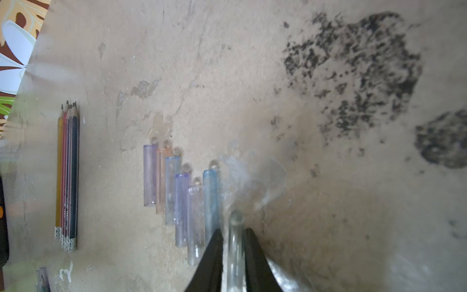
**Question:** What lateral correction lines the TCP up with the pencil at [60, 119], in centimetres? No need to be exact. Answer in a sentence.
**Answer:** Lining my fingers up with the pencil at [60, 119] takes a sideways move of 26 centimetres left.

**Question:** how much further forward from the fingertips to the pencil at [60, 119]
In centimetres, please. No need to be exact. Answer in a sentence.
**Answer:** To be level with the pencil at [60, 119], the gripper must still advance 17 centimetres.

